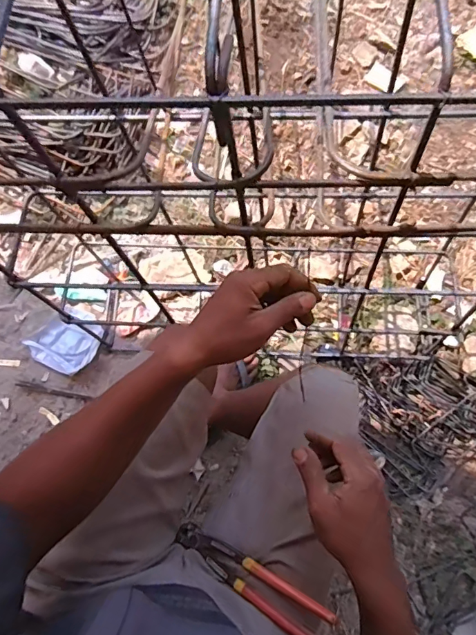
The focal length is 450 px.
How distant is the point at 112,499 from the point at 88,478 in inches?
4.51

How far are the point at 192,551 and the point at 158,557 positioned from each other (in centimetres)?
4.6

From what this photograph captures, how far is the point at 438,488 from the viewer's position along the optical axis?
0.97m

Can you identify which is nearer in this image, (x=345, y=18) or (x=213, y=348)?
(x=213, y=348)

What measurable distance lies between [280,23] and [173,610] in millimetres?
1555

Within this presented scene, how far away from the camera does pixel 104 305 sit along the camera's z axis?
1135mm

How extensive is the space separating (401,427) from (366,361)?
0.17 m

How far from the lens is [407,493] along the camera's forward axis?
95.9 cm

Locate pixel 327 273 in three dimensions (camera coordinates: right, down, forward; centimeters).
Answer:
(23.1, -11.3, 116.3)

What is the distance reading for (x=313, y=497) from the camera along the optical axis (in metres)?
0.43

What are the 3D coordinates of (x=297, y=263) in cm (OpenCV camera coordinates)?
(15.5, -14.0, 118.3)

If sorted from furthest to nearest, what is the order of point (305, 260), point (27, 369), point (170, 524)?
point (305, 260), point (27, 369), point (170, 524)

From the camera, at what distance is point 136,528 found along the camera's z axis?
53.4cm

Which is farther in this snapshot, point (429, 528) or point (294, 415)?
point (429, 528)

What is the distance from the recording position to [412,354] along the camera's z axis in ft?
3.47

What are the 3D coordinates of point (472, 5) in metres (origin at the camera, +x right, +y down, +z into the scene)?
(0.730, -0.966, 1.427)

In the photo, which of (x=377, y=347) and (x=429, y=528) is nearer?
(x=429, y=528)

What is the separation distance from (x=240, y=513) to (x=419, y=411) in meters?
0.58

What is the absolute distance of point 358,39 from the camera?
138.9cm

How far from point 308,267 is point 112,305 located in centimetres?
50.8

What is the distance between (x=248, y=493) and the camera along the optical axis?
0.59m

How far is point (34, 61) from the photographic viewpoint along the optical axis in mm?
1298

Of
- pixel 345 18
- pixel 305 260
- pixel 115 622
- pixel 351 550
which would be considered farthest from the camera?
pixel 345 18
